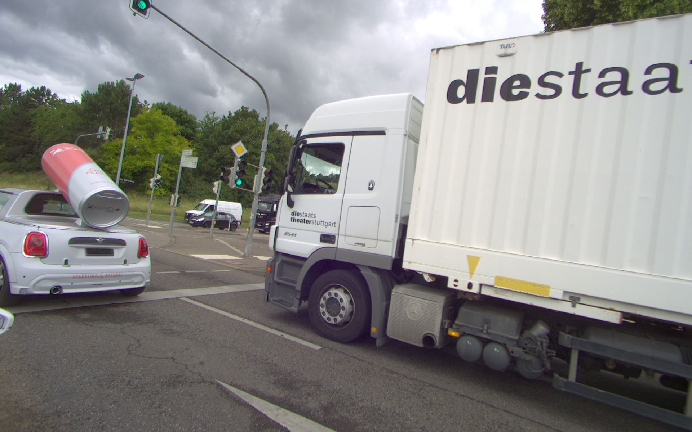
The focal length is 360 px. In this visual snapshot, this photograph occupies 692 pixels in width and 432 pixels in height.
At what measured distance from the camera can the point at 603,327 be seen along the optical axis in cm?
385

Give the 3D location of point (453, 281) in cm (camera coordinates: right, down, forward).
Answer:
(124, 63, 416)

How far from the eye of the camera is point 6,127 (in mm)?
52868

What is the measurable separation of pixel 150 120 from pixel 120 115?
8630 millimetres

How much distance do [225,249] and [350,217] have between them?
417 inches

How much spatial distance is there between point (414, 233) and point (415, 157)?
35.3 inches

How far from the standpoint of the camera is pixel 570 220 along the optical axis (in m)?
3.44

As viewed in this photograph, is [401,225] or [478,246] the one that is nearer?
[478,246]

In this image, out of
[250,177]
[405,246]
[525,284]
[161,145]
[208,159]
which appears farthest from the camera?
[208,159]

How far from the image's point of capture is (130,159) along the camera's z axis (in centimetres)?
4507

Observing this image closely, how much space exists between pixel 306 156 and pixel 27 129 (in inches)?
2780

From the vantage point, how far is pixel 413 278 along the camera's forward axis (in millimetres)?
5130

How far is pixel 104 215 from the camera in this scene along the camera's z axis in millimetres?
4473

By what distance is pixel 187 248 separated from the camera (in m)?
12.7

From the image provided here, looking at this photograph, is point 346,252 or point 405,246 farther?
point 346,252

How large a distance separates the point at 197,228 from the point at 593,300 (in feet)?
82.5

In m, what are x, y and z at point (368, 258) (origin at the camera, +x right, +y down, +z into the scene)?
(0.27, 0.40, 4.51)

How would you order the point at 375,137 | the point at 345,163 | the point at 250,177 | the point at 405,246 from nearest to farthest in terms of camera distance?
the point at 405,246 → the point at 375,137 → the point at 345,163 → the point at 250,177

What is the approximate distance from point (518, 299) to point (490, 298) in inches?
10.4

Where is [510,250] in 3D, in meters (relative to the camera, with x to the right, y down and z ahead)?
(1.68, 0.25, 3.68)

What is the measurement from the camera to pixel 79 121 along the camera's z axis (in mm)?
46487

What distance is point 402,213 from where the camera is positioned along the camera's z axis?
14.2 feet

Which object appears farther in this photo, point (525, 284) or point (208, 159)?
point (208, 159)
